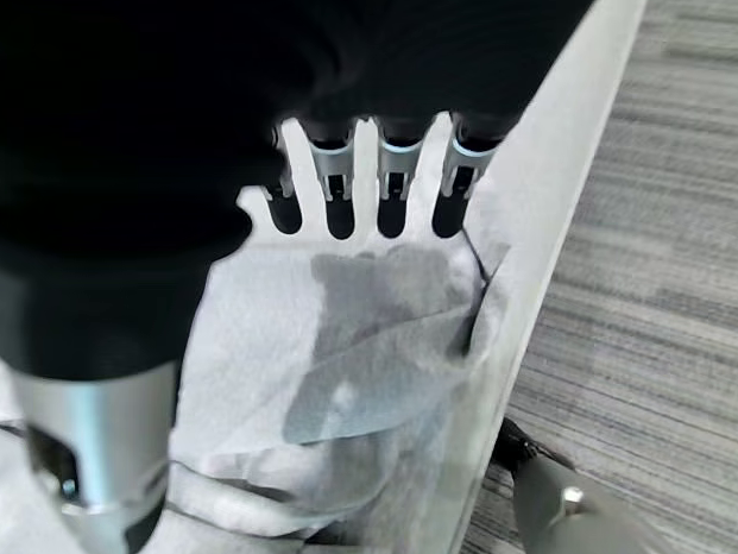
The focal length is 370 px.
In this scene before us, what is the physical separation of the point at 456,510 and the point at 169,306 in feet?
0.66

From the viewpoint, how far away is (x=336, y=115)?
0.272ft

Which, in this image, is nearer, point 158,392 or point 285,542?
point 158,392

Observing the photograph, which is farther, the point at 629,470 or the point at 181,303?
the point at 629,470

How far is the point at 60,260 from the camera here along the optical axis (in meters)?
0.05

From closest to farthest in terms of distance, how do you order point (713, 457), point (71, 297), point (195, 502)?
point (71, 297) → point (195, 502) → point (713, 457)

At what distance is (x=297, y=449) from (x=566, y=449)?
0.52 meters

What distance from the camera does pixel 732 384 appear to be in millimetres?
532

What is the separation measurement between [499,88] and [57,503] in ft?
0.39

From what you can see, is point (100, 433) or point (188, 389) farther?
point (188, 389)

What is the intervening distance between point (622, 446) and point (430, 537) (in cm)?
49.2

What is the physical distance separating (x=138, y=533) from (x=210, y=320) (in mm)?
126

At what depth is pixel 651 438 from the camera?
1.769 feet

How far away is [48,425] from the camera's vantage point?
60 mm

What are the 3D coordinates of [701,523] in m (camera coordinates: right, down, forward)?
(0.446, 0.331, 0.502)

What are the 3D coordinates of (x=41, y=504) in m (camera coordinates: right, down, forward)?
(-0.181, 0.126, 0.190)

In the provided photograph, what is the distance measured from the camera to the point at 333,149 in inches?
5.13

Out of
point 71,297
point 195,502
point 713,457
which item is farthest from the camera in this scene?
point 713,457

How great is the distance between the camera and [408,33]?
0.207ft

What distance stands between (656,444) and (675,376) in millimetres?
99

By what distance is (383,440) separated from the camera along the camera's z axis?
187mm

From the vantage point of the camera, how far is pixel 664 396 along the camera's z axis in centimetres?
54.7

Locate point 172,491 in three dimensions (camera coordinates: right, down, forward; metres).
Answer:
(-0.098, 0.107, 0.177)
